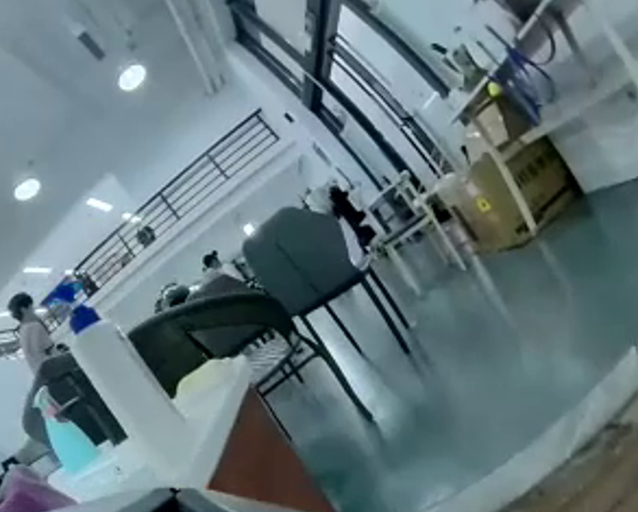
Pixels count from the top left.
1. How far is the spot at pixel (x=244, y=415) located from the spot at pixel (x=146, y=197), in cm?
647.7 cm
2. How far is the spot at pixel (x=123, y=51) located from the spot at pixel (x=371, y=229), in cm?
451.1 cm
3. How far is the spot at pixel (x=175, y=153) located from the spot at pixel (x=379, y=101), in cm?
391.2 cm
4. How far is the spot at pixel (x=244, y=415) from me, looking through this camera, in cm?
41.8 cm
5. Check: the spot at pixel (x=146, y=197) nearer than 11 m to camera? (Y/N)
Y
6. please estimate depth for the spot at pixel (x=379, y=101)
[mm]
3959 mm
